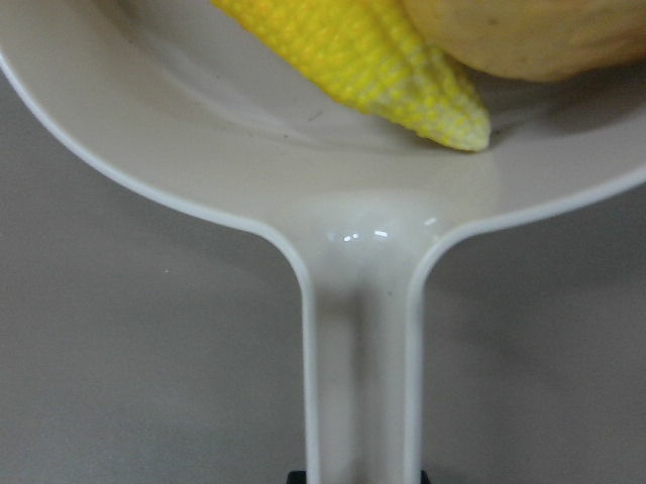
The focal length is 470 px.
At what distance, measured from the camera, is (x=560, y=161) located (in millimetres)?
113

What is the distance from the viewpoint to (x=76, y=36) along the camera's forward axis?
0.148 m

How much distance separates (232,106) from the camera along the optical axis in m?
0.169

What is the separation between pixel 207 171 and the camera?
136 mm

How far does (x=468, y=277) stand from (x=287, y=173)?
0.254 ft

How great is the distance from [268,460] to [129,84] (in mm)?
157

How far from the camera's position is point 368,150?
154 millimetres

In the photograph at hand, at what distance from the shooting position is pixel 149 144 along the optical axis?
0.449ft

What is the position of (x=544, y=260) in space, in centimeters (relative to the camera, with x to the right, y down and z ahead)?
(7.8, 0.6, 16.5)

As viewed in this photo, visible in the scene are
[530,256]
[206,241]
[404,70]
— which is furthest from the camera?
[206,241]

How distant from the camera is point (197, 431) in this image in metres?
0.204

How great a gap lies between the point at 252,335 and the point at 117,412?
7.9cm

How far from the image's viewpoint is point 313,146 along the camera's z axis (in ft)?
0.523

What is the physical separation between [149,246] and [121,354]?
5.2cm

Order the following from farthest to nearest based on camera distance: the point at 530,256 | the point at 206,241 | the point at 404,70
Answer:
the point at 206,241, the point at 530,256, the point at 404,70

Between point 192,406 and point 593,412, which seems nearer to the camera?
point 593,412

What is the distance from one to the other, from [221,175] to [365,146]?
4.9 cm

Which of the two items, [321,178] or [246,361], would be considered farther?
[246,361]

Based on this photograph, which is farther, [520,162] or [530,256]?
[530,256]

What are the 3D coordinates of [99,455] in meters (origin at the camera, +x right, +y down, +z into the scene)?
(-0.104, 0.098, 0.217)

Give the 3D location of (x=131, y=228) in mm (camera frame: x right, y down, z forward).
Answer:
(-79, -7, 193)

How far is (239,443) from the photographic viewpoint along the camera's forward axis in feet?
0.659

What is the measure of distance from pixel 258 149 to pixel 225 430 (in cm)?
12.2
